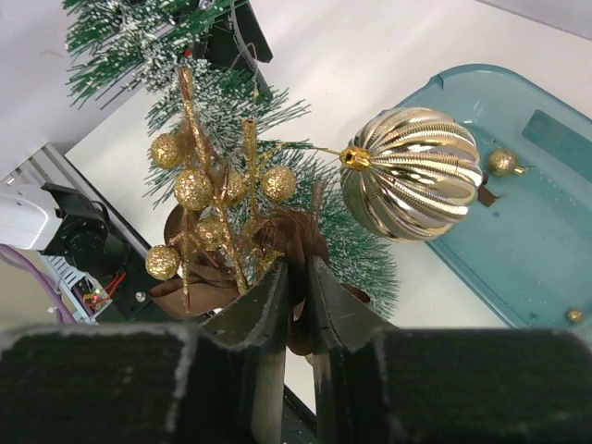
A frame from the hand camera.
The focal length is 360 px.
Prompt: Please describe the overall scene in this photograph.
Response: A dark two-fingered gripper reaches toward a decorative arrangement with brown ribbon-like material, glittery balls and frosted artificial pine branches. A large, shiny ridged ornament rests nearby, partly over a translucent container that holds a few small items. The surface beneath is white, and some mechanical equipment with wires is visible at the left.

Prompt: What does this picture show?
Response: The picture shows a robotic gripper at a festive decoration with artificial pine branches and ornaments, beside a shallow plastic container on a white surface.

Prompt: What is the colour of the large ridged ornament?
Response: Shiny gold

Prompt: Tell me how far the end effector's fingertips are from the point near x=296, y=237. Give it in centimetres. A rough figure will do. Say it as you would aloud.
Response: One centimetre.

